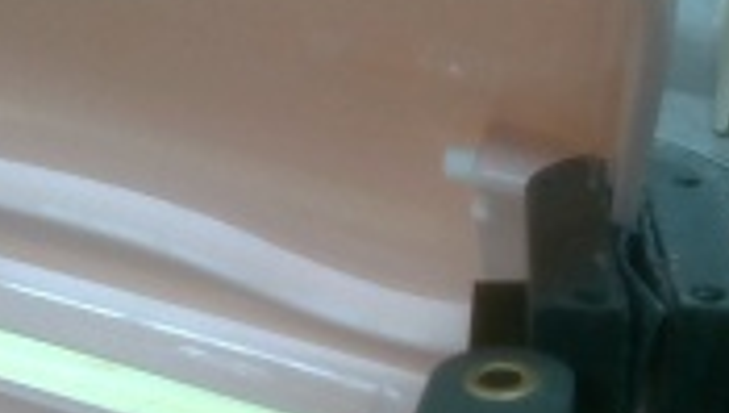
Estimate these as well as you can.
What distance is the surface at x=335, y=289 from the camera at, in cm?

18.7

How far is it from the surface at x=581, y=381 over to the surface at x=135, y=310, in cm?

14.2

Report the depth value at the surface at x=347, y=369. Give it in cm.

18.7

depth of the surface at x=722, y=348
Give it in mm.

74

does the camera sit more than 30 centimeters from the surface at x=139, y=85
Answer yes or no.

no

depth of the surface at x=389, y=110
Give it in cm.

16.7

